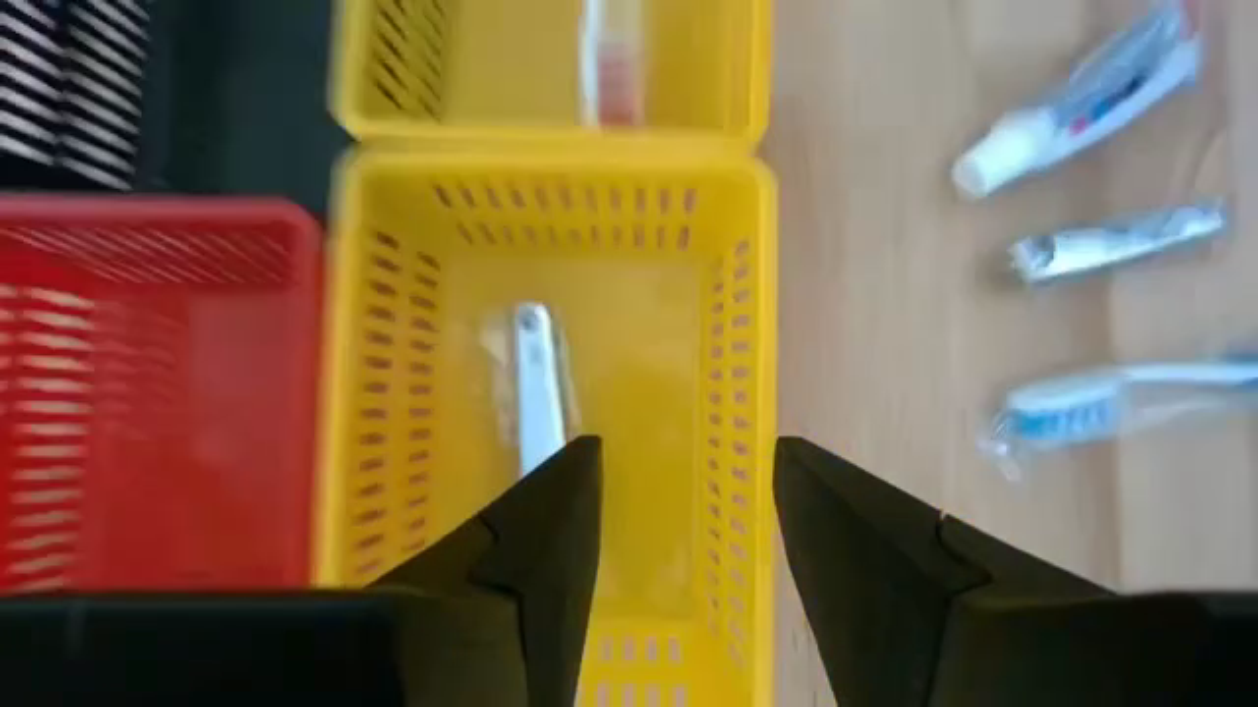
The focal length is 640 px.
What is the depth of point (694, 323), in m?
0.217
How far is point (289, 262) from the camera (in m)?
0.189
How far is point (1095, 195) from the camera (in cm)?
22.3
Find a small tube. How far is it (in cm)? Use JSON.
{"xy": [1117, 242], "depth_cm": 21.1}
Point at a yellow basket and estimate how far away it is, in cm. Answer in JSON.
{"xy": [738, 374], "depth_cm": 17.8}
